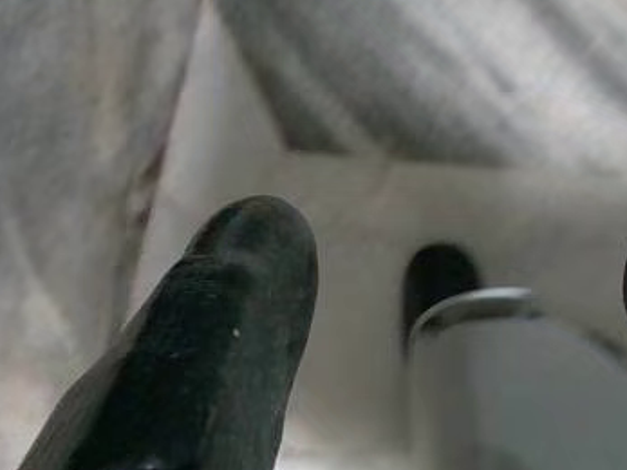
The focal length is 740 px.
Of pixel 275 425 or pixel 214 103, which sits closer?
pixel 275 425

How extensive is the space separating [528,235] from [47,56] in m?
0.436

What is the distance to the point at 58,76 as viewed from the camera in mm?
654

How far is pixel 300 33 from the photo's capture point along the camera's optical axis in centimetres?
63.2

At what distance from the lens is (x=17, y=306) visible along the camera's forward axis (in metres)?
0.672

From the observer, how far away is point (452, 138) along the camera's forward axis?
625 millimetres

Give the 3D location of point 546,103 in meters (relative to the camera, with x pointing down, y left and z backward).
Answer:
(-0.114, -0.202, -0.617)

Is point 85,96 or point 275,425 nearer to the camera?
point 275,425

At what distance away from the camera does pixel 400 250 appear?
2.071 feet

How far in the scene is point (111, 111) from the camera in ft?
2.135

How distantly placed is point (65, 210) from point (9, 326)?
4.25 inches

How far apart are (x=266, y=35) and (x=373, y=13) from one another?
0.305ft

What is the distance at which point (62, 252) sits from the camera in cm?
66.4

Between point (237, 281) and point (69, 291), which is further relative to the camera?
point (69, 291)

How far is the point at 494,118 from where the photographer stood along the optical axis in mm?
621

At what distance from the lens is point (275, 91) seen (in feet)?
2.087

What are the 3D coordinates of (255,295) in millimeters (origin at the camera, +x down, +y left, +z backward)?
(6, 5, -74)

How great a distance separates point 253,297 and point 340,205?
0.563 meters

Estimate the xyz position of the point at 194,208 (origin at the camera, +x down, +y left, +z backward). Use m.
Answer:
(-0.024, 0.098, -0.648)

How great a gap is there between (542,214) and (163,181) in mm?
325
